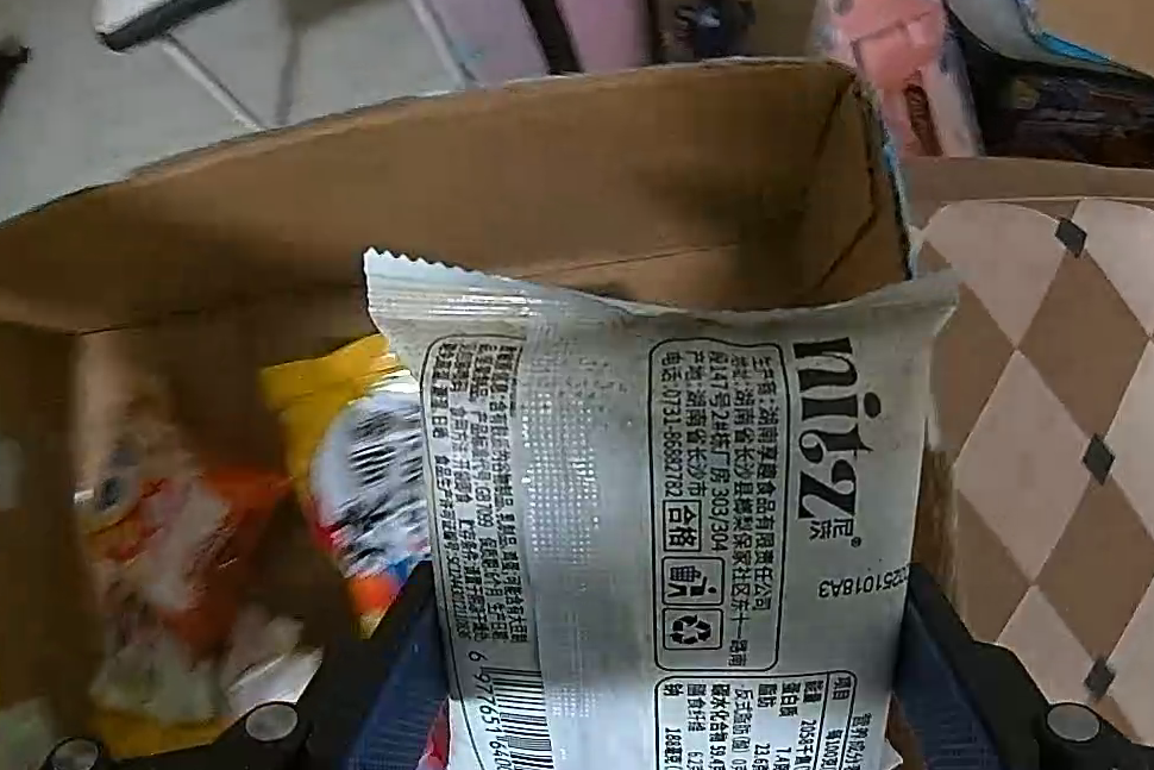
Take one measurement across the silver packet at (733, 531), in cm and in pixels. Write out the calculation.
Real size ≈ 6.6 cm
Endpoints: (433, 517), (913, 540)
Size in pixels = sqrt((913 - 433)^2 + (540 - 517)^2) = 481 px
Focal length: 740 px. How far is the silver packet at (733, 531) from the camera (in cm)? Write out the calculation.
Depth = focal length * real size / size in pixels = 740 * 6.6 / 481 = 10.2 cm
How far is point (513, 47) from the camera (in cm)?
78.5
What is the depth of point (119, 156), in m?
1.020
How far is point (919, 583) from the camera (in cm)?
10.1
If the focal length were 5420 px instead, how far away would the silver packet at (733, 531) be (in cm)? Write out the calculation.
Depth = focal length * real size / size in pixels = 5420 * 6.6 / 481 = 74.4 cm
